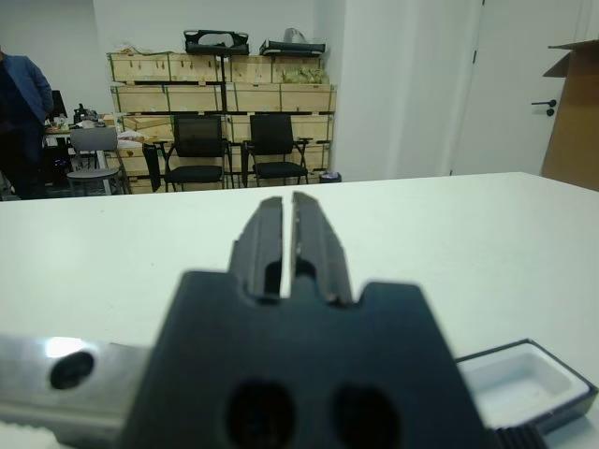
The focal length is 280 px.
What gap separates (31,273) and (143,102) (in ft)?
9.104

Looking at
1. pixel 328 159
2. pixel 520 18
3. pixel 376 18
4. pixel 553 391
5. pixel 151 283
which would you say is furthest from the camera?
pixel 328 159

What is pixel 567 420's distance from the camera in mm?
152

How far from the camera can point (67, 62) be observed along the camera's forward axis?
112.66 inches

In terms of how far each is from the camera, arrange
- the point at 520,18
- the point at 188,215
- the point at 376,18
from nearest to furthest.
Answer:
1. the point at 188,215
2. the point at 520,18
3. the point at 376,18

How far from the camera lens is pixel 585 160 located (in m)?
1.109

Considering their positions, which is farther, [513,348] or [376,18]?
[376,18]

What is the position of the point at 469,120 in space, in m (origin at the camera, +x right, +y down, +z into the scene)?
(1.488, -0.863, 2.227)

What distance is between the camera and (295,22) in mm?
2788

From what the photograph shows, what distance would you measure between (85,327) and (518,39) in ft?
8.517

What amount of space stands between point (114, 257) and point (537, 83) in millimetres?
2352

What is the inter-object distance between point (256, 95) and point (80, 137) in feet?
4.988

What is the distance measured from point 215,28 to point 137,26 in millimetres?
756

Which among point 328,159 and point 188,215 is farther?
point 328,159

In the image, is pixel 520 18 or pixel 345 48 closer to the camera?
pixel 520 18

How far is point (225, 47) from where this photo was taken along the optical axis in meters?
2.481

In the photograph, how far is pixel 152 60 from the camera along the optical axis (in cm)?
248.6

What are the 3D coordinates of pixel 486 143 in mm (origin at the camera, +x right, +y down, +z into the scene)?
(1507, -624, 2063)

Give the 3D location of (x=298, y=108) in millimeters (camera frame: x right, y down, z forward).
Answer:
(116, -1132, 2635)

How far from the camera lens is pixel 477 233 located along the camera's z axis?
39.1 centimetres

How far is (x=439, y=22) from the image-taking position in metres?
2.152

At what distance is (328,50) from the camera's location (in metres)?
2.534

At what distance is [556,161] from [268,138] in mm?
1918
